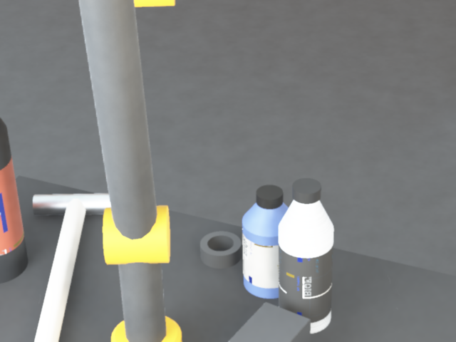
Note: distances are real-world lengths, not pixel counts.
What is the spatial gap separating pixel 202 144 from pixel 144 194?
6.006 feet

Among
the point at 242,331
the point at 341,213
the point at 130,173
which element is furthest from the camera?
the point at 341,213

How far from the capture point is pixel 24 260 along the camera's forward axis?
4.229 ft

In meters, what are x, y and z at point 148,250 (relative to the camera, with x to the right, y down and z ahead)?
(-0.077, 0.077, 1.045)

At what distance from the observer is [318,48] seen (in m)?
3.283

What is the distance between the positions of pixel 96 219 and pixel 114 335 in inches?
10.57

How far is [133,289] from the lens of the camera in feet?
3.544

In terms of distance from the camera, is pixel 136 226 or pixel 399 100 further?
pixel 399 100

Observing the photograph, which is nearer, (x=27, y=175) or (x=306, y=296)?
(x=306, y=296)

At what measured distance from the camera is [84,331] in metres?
1.196

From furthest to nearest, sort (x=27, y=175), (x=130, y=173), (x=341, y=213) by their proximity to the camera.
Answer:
(x=27, y=175), (x=341, y=213), (x=130, y=173)

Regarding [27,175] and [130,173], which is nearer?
[130,173]

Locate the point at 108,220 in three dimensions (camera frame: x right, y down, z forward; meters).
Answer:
(-0.116, 0.048, 1.046)

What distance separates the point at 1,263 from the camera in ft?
4.128

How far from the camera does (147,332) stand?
1.110 metres

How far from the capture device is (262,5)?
3.566 m

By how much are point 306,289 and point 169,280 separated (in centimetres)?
19.4

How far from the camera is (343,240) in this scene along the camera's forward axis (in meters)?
2.456

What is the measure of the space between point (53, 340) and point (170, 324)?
127 mm

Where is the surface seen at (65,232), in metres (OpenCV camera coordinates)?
(-0.198, 0.075, 1.312)

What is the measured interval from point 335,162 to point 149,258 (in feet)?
5.646

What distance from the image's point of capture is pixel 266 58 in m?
3.240

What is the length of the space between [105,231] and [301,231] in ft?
0.684
